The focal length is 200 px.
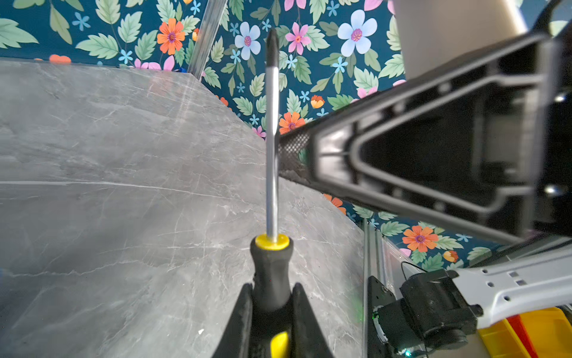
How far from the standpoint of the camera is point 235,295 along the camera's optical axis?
0.273 meters

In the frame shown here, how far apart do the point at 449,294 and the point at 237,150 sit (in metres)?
0.461

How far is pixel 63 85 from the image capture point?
0.338m

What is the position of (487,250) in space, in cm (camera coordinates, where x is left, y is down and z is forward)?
(-59.7, 18.3, 56.1)

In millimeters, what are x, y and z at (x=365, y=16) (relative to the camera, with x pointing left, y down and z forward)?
(-209, -354, 462)

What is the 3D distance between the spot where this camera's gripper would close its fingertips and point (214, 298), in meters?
0.201

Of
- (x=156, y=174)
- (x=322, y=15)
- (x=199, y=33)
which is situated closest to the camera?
(x=156, y=174)

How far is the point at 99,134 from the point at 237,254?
28.1 cm

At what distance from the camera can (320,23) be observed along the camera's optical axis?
1.636ft

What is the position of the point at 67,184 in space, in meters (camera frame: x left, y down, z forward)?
(0.258, 0.005, 0.248)

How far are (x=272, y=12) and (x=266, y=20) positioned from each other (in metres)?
0.023

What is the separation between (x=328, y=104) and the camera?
0.558 meters

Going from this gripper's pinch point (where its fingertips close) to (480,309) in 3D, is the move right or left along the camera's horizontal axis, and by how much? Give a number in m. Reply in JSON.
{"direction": "right", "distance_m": 0.270}

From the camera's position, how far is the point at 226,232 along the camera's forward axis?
0.328 meters

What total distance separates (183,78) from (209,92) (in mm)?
77

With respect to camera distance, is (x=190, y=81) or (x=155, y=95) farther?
(x=190, y=81)

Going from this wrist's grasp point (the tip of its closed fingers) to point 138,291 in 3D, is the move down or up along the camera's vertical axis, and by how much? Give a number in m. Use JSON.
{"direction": "down", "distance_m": 0.063}

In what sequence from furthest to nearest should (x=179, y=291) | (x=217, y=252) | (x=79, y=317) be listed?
1. (x=217, y=252)
2. (x=179, y=291)
3. (x=79, y=317)

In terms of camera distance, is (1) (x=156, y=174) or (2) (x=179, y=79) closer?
(1) (x=156, y=174)

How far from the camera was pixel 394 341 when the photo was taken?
331mm

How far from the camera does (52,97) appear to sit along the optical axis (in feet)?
1.027

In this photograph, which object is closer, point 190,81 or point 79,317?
point 79,317

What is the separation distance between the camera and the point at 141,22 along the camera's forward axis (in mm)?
457

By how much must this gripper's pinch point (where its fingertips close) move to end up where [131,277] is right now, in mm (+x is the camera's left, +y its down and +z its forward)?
(161, 50, 130)

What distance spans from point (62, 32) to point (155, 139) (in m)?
0.246

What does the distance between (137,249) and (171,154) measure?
17.8 centimetres

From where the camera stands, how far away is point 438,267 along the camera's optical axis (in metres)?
0.628
